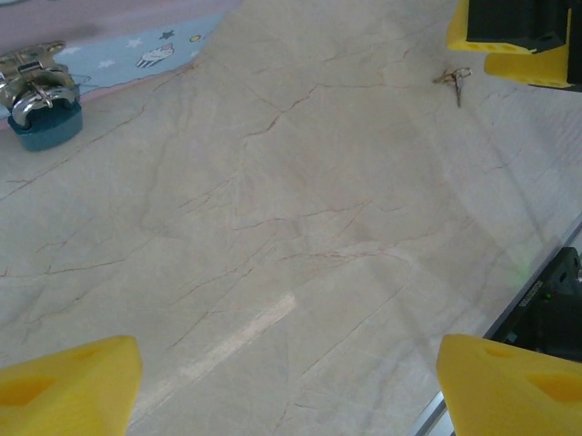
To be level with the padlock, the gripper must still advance 5.7 cm.
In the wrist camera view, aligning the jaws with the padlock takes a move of 8.3 cm left and 5.9 cm up.
